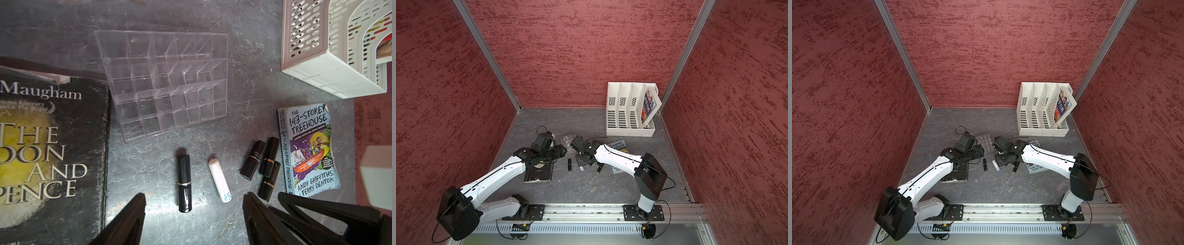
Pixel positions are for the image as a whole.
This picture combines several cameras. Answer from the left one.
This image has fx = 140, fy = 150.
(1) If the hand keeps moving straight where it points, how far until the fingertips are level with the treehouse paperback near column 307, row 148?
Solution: 19.7 centimeters
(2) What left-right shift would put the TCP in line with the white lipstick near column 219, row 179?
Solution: right: 4.2 centimeters
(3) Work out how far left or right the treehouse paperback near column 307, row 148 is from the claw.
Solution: right: 26.5 centimeters
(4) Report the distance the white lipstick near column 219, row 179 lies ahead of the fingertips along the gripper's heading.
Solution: 10.2 centimeters
